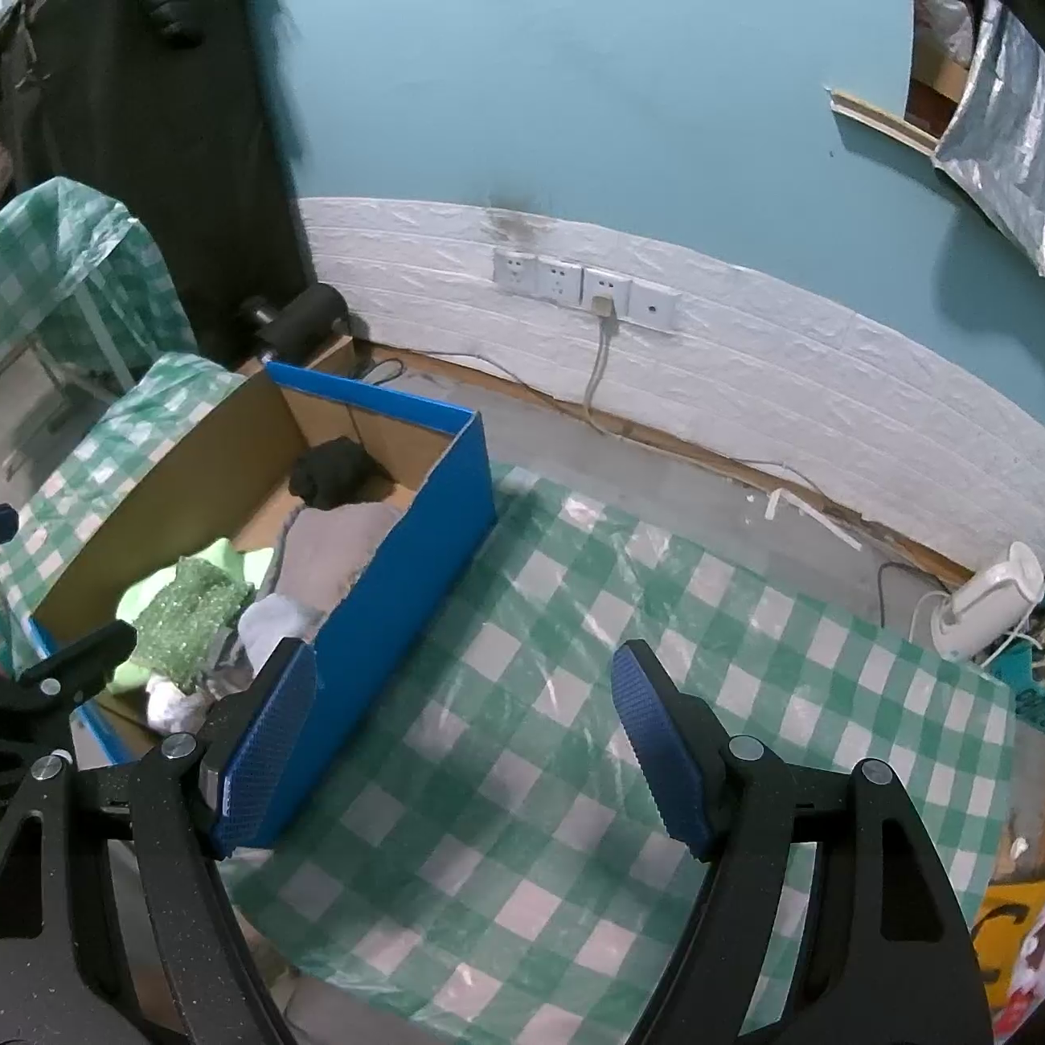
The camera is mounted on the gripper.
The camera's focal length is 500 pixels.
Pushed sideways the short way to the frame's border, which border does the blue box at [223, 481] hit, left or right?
left
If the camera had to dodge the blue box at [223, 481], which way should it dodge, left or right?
right
